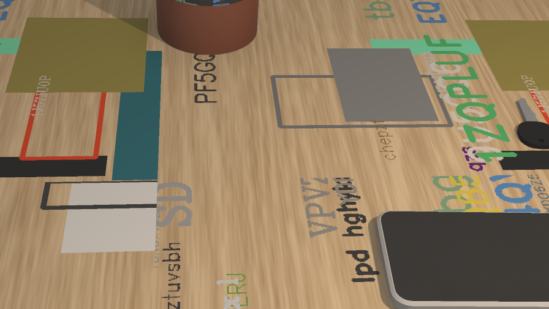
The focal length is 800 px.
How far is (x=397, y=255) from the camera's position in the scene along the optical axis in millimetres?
424

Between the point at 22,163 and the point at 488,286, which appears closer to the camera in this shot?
the point at 488,286

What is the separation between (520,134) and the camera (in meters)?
0.521

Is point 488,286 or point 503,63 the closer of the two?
point 488,286

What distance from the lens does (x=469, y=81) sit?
572 mm

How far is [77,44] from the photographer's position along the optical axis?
580 millimetres

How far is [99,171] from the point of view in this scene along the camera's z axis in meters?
0.474

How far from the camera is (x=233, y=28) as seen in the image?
57.2cm

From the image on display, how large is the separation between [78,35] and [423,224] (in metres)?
0.298

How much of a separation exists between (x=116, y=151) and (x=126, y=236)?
2.91 inches

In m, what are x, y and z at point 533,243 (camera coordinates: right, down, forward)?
(0.142, 0.049, 0.437)

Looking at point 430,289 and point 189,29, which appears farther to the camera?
point 189,29

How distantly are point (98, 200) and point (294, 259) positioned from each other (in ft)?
0.387

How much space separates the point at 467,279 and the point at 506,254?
0.031 meters

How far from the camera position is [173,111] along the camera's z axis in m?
0.524

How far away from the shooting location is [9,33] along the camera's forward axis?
58.6 centimetres

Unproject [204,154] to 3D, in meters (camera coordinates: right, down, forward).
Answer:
(-0.043, 0.000, 0.492)
